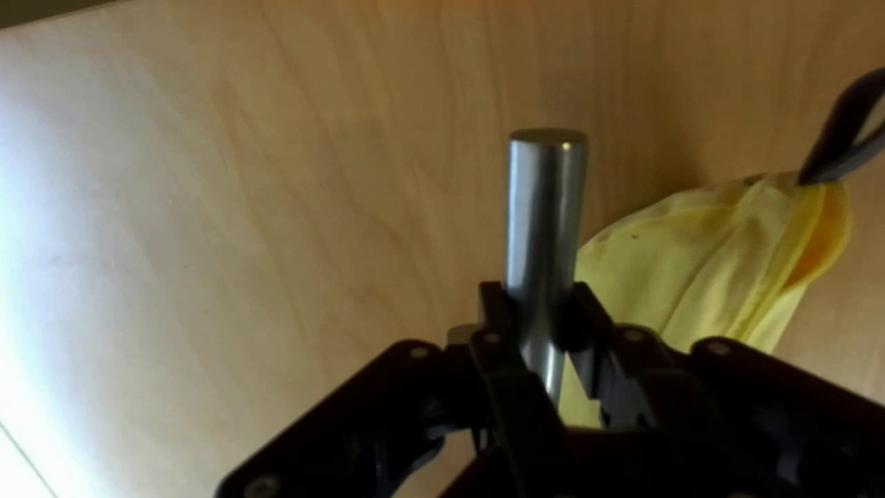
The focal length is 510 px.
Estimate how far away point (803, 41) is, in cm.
18.2
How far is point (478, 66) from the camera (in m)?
0.200
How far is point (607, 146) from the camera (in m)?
0.208
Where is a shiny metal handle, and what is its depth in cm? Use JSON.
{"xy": [548, 149], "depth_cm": 13.5}
